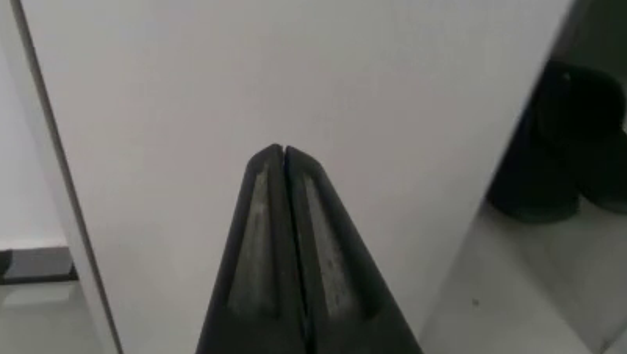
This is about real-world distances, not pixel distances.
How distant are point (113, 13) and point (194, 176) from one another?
120mm

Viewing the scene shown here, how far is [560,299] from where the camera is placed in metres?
0.673

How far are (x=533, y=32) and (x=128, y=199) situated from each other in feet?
0.894

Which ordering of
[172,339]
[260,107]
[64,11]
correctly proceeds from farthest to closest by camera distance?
[172,339] > [260,107] > [64,11]

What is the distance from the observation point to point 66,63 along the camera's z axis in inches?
10.23

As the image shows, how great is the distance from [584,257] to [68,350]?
0.674m

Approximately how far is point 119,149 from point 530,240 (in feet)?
1.989

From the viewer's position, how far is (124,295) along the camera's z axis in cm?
40.9

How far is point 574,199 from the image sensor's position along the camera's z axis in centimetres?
47.9

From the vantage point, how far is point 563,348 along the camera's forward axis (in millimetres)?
630

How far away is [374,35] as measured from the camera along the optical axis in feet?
0.957

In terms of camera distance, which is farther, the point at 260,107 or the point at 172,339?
the point at 172,339

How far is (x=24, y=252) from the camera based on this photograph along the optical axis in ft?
2.247

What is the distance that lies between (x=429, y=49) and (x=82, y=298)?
633mm

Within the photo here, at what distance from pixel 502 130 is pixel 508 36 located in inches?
2.74

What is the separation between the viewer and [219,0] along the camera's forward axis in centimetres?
25.8

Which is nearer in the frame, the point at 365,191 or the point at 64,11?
the point at 64,11

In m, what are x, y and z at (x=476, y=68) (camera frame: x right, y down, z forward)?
(0.096, -0.065, 0.322)

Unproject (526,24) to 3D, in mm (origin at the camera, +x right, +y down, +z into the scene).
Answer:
(120, -87, 311)

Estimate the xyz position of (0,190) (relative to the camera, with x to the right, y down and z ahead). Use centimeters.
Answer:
(-40.8, 1.7, 61.4)

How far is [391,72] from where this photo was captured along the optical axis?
0.311 m

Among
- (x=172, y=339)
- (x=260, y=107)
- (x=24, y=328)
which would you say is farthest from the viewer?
(x=24, y=328)

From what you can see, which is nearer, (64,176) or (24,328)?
(64,176)
